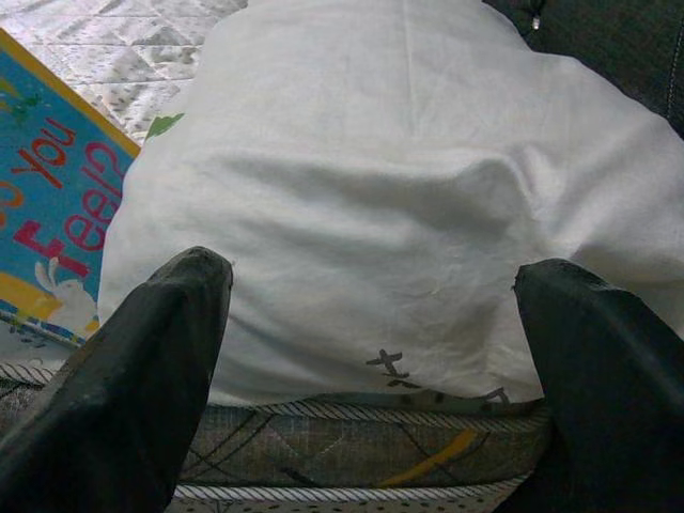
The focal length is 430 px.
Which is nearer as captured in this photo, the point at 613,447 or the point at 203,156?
the point at 613,447

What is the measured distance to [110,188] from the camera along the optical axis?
0.311 m

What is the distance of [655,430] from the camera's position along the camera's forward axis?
60 millimetres

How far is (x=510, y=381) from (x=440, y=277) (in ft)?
0.213

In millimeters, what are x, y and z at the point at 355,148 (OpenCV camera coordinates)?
(5, -47, 196)

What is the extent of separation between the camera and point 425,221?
0.182 m

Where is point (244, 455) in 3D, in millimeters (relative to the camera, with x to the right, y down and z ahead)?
(-62, 126, 266)

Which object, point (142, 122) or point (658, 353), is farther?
point (142, 122)

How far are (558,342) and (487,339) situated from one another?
117 millimetres

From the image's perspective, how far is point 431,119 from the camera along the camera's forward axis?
205 millimetres

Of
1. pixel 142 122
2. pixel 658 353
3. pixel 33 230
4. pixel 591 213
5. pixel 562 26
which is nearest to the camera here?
pixel 658 353

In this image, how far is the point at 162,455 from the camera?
67 millimetres

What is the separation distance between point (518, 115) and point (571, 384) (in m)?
0.158

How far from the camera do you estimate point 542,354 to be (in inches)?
3.61

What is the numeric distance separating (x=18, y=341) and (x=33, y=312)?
0.075 feet

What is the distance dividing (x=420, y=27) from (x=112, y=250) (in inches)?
9.21

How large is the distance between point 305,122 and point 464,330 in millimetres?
127

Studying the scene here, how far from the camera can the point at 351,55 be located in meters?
0.257

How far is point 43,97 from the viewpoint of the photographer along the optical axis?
28.3cm

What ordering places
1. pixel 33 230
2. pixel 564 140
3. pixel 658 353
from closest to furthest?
pixel 658 353 → pixel 564 140 → pixel 33 230

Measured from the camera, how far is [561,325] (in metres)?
0.083

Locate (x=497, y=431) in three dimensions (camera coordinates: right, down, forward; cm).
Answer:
(9.9, 11.7, 28.2)

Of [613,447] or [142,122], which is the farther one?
[142,122]
